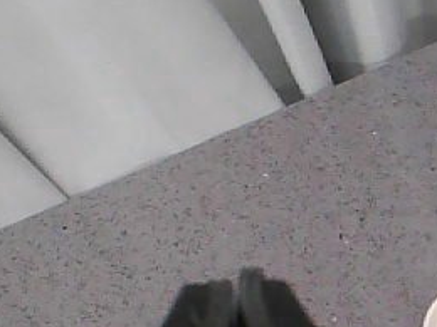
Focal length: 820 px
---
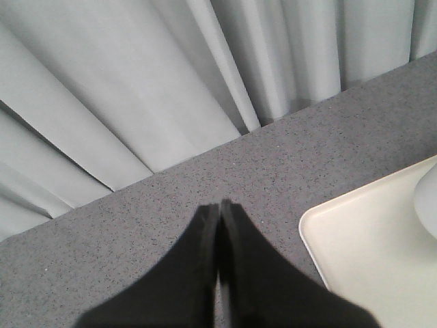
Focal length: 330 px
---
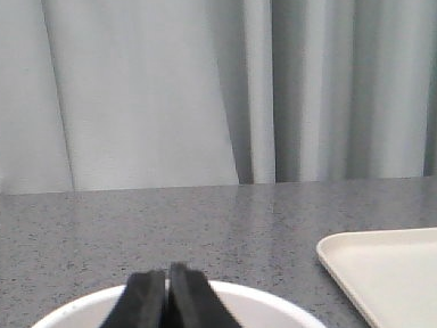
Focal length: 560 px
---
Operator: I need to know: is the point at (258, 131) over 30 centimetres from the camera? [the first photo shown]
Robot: Yes.
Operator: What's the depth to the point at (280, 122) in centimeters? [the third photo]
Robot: Around 67.5 centimetres.
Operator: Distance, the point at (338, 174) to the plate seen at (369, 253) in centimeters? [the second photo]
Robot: Around 13.3 centimetres.
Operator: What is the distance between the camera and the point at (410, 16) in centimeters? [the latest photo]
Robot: Around 63.1 centimetres.
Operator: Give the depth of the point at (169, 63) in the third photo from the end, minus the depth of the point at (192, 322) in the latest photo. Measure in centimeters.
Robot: 50.8 centimetres.
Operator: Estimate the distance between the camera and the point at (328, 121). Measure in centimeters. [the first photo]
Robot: Around 63.8 centimetres.
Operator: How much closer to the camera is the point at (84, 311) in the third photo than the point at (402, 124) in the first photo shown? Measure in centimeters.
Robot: 42.7 centimetres.
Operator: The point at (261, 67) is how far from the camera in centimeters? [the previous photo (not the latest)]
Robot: Around 58.6 centimetres.
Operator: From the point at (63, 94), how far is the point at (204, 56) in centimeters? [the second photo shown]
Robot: Around 22.4 centimetres.
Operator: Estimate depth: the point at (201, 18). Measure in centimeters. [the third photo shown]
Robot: Around 60.5 centimetres.
